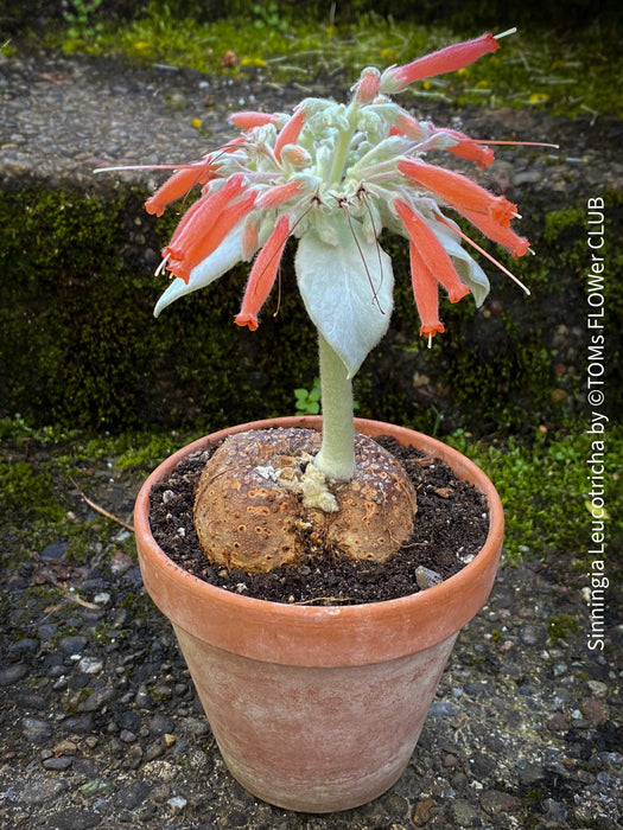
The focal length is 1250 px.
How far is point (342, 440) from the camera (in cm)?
44.0
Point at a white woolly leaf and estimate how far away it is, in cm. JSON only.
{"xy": [347, 289], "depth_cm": 37.5}
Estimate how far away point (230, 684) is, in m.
0.43
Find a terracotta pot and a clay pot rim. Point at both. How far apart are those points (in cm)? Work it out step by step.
Terracotta pot: at (319, 659), depth ≈ 40.5 cm
Clay pot rim: at (353, 612), depth ≈ 40.0 cm
Difference across the image ≈ 1.9 cm
Depth difference = 40.5 - 40.0 = 0.5 cm
Distance = √(difference across the image² + depth difference²) = √(1.9² + 0.5²) = 2.0 cm
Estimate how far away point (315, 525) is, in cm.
44.1
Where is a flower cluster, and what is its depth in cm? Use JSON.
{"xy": [338, 209], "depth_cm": 38.9}
